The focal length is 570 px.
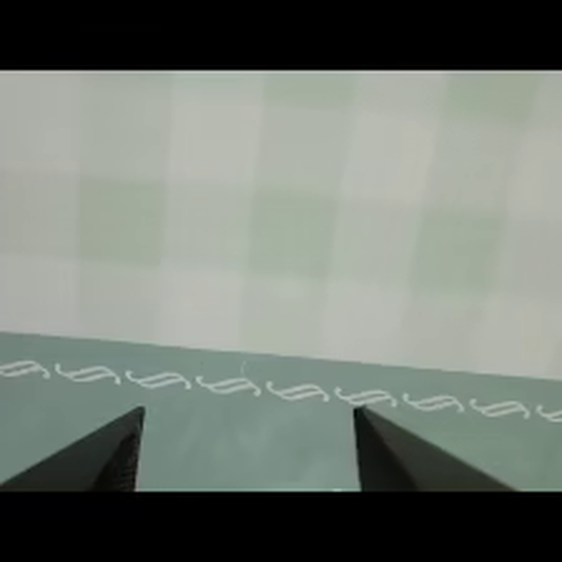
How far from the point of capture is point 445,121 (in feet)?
0.881

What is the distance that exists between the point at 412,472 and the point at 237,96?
18.7cm

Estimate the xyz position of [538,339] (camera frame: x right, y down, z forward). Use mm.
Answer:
(153, 14, 299)

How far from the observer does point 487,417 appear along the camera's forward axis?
0.310 metres

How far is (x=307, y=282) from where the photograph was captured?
11.30 inches

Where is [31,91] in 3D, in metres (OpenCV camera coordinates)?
(-0.095, -0.099, 0.259)

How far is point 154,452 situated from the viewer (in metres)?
0.308

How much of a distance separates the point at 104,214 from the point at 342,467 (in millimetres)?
183

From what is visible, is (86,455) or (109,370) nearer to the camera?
(86,455)

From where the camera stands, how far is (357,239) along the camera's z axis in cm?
28.2

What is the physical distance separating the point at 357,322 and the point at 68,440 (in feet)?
0.535

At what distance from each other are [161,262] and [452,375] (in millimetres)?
162

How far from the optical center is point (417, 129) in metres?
0.269

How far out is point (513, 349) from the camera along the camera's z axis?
0.300 m

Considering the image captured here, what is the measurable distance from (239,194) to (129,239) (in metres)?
0.058

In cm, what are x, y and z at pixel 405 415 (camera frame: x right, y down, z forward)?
(8.6, 5.5, 30.8)

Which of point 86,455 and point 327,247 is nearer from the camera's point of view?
point 86,455

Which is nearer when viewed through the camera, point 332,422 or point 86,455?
point 86,455

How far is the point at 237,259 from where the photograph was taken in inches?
11.12

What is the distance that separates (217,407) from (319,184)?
4.94 inches

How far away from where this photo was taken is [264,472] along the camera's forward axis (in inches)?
12.35
